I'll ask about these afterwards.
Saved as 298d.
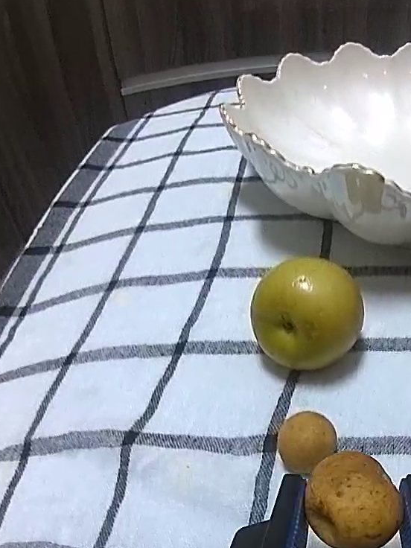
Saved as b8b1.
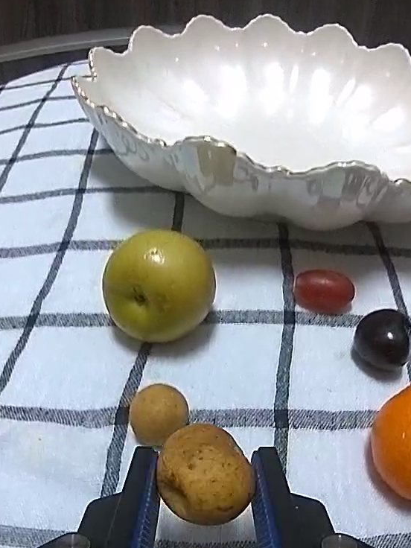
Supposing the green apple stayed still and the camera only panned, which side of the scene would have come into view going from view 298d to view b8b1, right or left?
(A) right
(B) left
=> A
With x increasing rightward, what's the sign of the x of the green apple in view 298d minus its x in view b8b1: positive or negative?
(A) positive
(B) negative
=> A
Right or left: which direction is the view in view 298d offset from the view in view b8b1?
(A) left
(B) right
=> A
